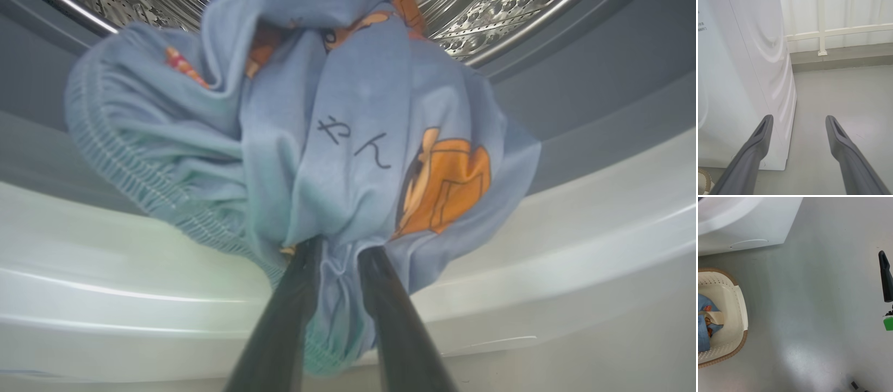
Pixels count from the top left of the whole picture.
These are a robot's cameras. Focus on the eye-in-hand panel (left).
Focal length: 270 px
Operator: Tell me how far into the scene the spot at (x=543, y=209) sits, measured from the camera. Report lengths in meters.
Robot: around 0.118 m
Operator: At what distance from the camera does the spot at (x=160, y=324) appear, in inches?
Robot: around 5.5 in
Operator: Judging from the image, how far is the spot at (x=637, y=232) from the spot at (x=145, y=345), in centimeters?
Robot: around 26.1 cm
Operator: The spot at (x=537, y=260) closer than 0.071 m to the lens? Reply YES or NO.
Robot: NO
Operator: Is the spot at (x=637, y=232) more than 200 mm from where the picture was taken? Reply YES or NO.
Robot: NO
